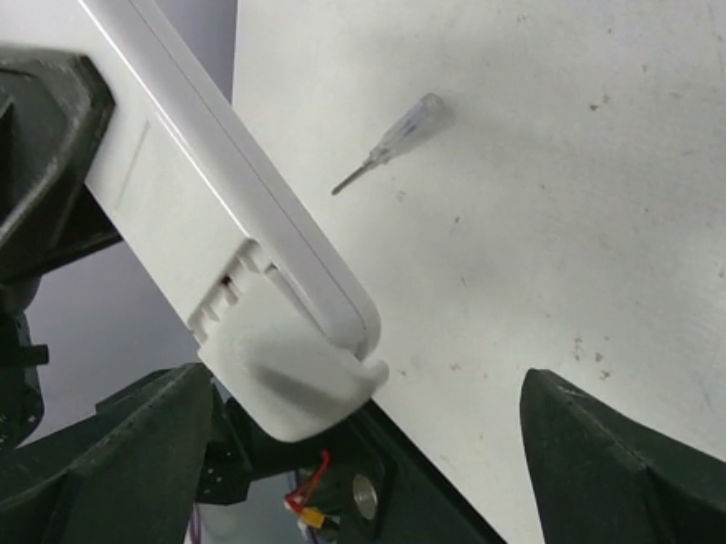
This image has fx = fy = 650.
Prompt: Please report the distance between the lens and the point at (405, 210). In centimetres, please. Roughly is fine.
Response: 38 centimetres

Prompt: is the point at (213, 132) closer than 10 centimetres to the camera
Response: no

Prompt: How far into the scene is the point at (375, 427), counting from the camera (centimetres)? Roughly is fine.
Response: 43 centimetres

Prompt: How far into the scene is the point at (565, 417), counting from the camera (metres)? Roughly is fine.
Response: 0.12 metres

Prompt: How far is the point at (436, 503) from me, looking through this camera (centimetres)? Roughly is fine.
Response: 37 centimetres

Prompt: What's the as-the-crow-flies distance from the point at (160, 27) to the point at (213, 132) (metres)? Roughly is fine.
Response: 0.03 metres

